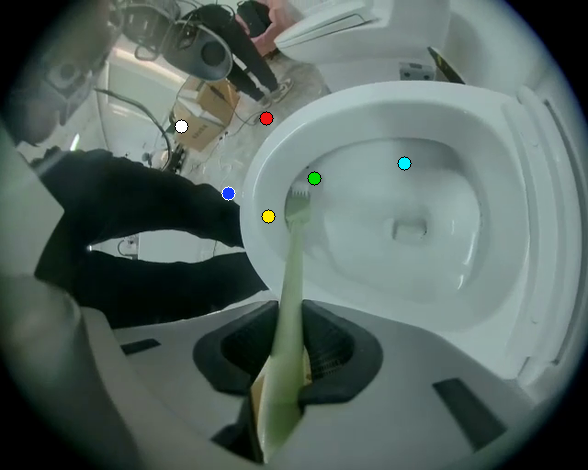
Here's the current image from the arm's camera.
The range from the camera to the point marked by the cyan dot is 22.2 centimetres.
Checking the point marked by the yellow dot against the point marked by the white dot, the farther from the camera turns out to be the point marked by the white dot.
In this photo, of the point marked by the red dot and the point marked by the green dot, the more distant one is the point marked by the red dot.
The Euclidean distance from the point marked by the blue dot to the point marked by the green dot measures 94.0 centimetres.
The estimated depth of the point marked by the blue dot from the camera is 103.5 centimetres.
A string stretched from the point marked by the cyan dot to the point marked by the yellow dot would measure 29.5 centimetres.
